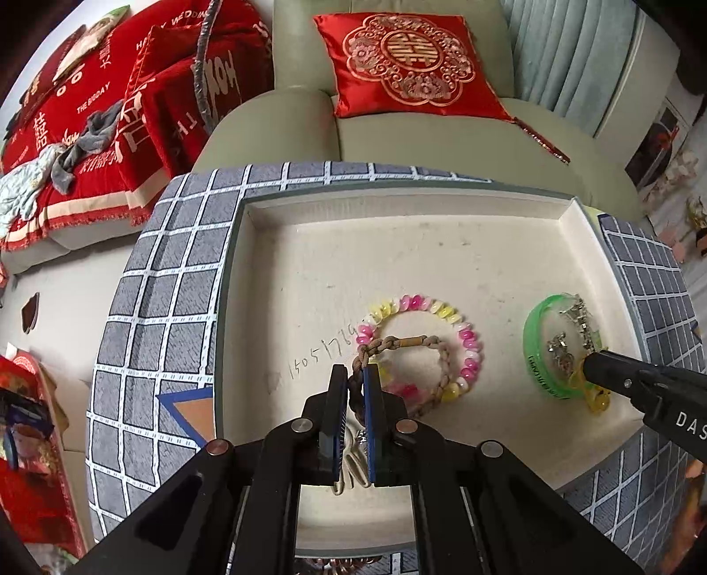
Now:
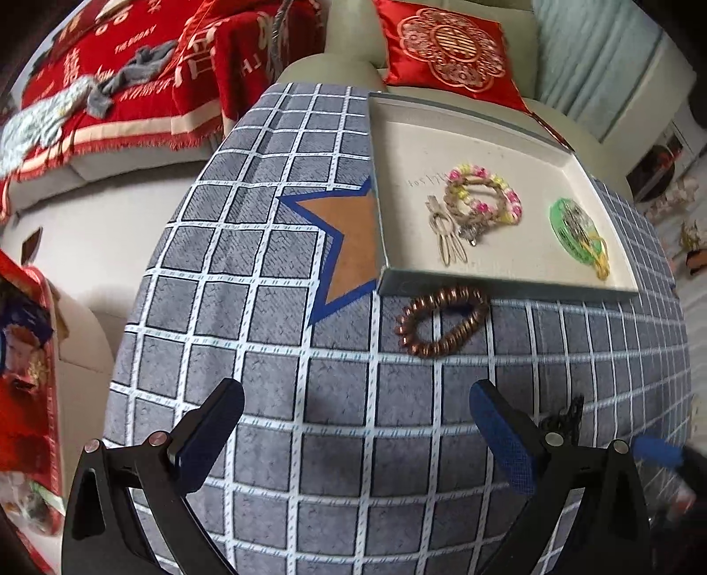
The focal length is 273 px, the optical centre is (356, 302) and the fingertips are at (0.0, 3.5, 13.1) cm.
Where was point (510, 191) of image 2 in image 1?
[462, 329]
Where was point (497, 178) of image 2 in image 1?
[444, 307]
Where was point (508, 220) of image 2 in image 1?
[451, 396]
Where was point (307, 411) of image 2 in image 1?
out of view
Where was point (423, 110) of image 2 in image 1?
[332, 200]
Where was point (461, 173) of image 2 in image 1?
[377, 324]
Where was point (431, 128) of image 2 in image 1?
[352, 221]
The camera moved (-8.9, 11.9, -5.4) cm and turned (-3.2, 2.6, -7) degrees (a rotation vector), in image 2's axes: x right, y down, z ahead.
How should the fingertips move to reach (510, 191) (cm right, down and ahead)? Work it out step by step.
Same point in image 1: (462, 329)
Lens distortion: too large to triangulate
Depth ≈ 20.9 cm
Right of the camera ≈ 14.3 cm
Down from the camera ≈ -10.3 cm
Offset = (right, down, depth) - fingertips = (14.3, -10.3, 20.9) - (0.0, 3.5, 13.1) = (14.3, -13.8, 7.8) cm
Is that point where the fingertips would close? no
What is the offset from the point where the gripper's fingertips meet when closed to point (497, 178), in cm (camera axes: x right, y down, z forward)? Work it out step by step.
Same point in image 1: (444, 307)
Lens distortion: too large to triangulate
Depth ≈ 21.4 cm
Right of the camera ≈ 13.3 cm
Down from the camera ≈ -11.8 cm
Offset = (right, down, depth) - fingertips = (13.3, -11.8, 21.4) - (0.0, 3.5, 13.1) = (13.3, -15.3, 8.3) cm
Is that point where the fingertips would close? no
